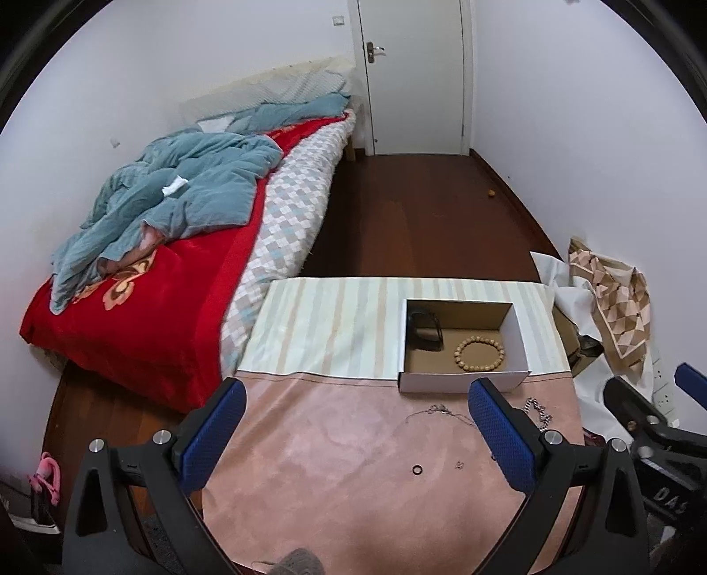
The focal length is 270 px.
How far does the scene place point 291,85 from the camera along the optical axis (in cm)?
154.8

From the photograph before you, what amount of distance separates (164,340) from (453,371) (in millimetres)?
516

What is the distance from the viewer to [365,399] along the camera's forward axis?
0.375m

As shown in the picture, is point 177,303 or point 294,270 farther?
point 294,270

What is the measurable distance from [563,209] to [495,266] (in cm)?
46.6

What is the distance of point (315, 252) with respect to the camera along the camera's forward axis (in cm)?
129.9

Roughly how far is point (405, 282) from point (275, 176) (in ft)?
2.017

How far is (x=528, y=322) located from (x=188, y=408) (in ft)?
2.514

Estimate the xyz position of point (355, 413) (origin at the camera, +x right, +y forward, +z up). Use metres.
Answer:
(0.000, 0.361, -0.160)

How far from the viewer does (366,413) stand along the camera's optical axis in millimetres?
360

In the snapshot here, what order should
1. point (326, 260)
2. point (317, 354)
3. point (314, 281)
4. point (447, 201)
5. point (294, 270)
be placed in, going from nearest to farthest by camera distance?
point (317, 354) < point (314, 281) < point (294, 270) < point (326, 260) < point (447, 201)

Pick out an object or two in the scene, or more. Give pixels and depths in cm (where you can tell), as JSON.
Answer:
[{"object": "chunky silver chain", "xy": [541, 409]}, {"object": "dark ring", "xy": [416, 469]}, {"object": "white box", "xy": [464, 383], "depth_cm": 32.9}, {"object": "thin chain", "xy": [442, 412]}, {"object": "wooden bead bracelet", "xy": [480, 352]}, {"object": "black band", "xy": [425, 327]}]

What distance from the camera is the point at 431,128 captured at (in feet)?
6.270

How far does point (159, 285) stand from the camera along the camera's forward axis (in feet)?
1.638

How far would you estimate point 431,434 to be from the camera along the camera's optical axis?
0.329 m

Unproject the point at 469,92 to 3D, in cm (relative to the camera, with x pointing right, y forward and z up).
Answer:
(93.8, 159.3, 171.1)

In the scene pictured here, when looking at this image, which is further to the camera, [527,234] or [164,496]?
[527,234]

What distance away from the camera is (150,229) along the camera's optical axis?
0.591m
